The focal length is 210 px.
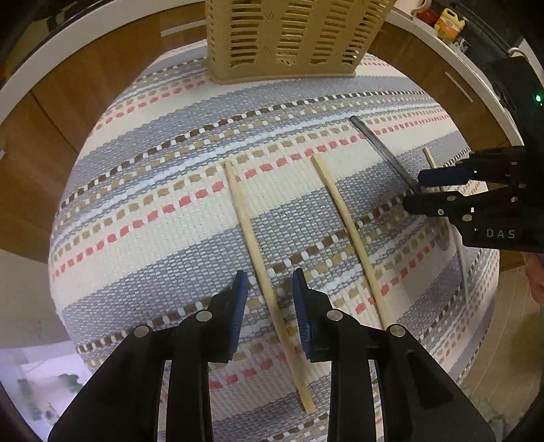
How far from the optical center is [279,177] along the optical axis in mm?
156

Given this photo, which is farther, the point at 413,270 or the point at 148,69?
the point at 148,69

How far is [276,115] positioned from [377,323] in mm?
197

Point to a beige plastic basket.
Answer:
[289,37]

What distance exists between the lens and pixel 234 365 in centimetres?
11.5

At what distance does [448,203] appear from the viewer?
0.11 m

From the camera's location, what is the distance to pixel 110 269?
11.9 cm

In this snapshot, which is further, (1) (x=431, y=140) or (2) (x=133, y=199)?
(1) (x=431, y=140)

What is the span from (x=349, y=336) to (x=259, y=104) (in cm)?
19.4

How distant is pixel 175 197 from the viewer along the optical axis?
141 mm

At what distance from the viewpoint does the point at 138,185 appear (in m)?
0.14

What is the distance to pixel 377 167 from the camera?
0.17 m

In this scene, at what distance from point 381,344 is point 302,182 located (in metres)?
0.12

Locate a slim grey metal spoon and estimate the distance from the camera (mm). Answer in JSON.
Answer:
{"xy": [384, 150], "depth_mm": 182}

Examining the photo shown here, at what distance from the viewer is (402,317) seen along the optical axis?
5.48 inches

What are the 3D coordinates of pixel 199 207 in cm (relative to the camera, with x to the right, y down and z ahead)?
(-5.1, -1.3, 14.1)

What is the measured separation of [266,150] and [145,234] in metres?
0.11

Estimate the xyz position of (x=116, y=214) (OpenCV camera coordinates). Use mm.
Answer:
(-121, -9, 130)

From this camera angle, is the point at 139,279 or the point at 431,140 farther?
the point at 431,140

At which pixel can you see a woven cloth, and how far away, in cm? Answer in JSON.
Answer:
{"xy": [190, 245], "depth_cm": 13.4}
